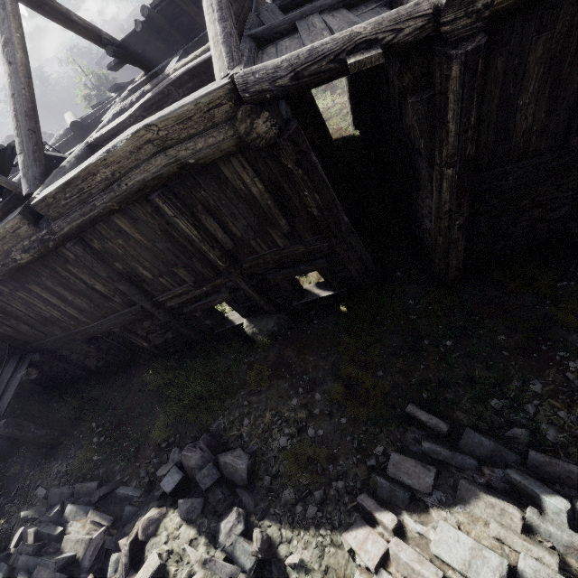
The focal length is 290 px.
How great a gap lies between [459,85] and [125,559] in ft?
28.5

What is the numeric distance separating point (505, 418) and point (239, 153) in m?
5.94

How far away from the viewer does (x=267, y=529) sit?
484cm

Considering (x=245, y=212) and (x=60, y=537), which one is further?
(x=60, y=537)

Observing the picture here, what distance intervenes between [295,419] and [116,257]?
5.03m

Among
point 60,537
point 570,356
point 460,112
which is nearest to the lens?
point 460,112

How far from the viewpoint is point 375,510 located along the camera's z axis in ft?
14.1

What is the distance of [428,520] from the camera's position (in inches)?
155

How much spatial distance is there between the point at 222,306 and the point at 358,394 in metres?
4.96

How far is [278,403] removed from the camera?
245 inches

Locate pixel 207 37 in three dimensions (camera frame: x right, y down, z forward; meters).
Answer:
(-2.37, -7.30, 8.39)

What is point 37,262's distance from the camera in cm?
623

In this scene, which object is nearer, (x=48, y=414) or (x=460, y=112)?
(x=460, y=112)

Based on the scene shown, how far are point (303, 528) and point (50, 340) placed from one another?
8350 mm

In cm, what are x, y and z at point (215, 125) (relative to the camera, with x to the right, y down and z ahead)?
(-107, -236, 418)

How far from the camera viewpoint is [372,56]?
3395mm

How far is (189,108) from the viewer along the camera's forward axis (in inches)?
159

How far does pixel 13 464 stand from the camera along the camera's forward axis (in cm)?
885

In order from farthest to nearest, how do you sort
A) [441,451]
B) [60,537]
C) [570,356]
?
[60,537] > [570,356] > [441,451]

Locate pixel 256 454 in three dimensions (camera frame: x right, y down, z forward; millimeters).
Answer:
(-637, 3295, 5746)

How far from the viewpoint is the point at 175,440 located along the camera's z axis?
22.3ft

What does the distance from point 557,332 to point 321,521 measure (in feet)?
16.9

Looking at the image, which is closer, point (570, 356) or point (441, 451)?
point (441, 451)
